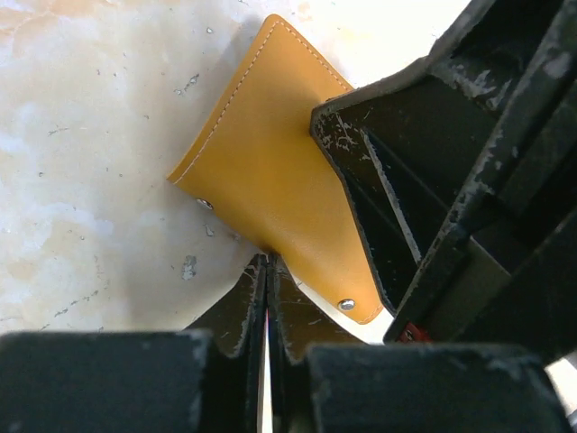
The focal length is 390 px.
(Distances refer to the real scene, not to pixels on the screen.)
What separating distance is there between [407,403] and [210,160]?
0.365 feet

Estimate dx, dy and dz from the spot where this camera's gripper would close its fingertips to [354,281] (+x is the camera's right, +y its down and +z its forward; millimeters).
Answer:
(36, 8, 17)

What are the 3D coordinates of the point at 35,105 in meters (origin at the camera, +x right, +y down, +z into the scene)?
(-0.074, -0.032, 0.109)

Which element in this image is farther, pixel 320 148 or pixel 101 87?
pixel 320 148

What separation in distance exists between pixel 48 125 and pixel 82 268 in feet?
0.14

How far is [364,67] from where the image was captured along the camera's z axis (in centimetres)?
18.2

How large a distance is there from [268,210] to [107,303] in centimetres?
6.3

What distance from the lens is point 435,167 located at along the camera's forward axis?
93mm

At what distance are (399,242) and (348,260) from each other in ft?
0.17

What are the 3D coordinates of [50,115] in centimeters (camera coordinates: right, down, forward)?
(-7.1, -3.0, 11.1)

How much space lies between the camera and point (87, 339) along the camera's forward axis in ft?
0.11

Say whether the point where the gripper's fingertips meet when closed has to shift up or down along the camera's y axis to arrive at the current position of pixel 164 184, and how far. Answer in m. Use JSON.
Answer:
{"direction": "up", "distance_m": 0.030}

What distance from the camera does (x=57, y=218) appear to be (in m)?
0.11

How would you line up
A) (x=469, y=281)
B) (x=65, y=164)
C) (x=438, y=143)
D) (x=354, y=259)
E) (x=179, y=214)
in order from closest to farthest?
(x=469, y=281)
(x=438, y=143)
(x=65, y=164)
(x=179, y=214)
(x=354, y=259)

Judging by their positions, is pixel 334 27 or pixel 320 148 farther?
pixel 334 27

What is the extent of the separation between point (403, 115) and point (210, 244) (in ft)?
0.27

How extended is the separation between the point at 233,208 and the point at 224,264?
2.3 centimetres

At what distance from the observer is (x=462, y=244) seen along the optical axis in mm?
65

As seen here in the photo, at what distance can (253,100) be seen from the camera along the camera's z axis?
0.14 m

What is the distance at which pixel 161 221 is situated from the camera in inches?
5.17

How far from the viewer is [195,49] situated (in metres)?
0.14

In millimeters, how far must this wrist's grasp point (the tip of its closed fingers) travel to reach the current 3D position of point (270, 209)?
23

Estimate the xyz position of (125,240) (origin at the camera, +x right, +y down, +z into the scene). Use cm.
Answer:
(-5.4, 0.8, 12.5)

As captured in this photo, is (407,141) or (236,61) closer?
(407,141)

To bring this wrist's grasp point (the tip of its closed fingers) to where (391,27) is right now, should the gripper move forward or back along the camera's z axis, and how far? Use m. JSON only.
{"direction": "forward", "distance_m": 0.042}

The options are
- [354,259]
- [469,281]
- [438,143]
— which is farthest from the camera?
[354,259]

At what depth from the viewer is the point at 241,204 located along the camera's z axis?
0.451 ft
